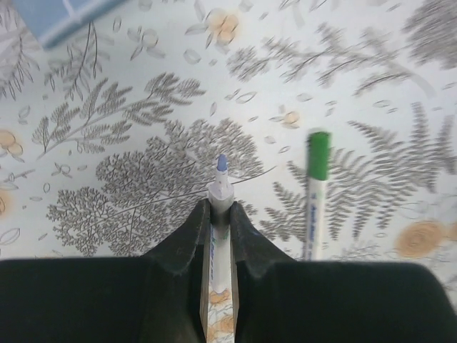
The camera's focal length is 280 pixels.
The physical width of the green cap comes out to 0.012 metres.
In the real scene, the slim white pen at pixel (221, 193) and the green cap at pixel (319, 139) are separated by 0.081 metres, point to point.
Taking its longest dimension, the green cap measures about 0.032 metres.
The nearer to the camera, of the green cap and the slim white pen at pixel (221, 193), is the slim white pen.
